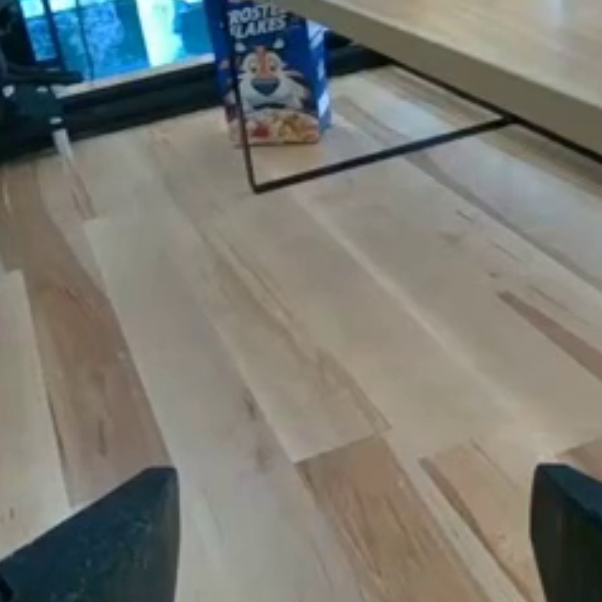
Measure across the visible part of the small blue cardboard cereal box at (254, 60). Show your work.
Real size ≈ 8.0 cm
Endpoints: (216, 63), (324, 55)
Apparent size = √((324 - 216)² + (63 - 55)²) = 108 px
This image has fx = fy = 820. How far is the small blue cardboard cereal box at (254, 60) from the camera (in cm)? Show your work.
Depth = focal length × real size / apparent size = 820 × 8.0 / 108 = 60.7 cm
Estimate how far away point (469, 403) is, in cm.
34.6
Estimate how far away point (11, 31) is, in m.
0.696
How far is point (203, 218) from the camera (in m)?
0.535
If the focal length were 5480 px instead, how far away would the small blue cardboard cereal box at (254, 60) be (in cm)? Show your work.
Depth = focal length × real size / apparent size = 5480 × 8.0 / 108 = 405.9 cm
